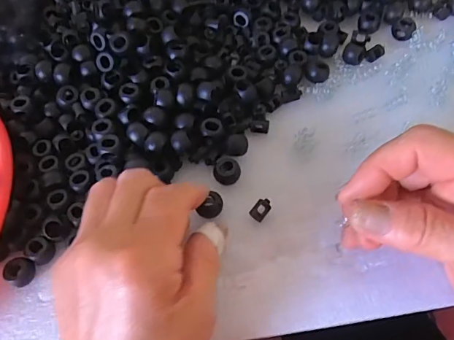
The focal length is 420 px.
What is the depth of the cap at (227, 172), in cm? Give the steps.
Endpoints: (226, 156), (226, 185)
Physical span ≈ 2.0 cm
Apparent span = 185 − 156 = 29 px
Depth = focal length × physical span / apparent span = 420 × 2.0 / 29 = 29.0 cm
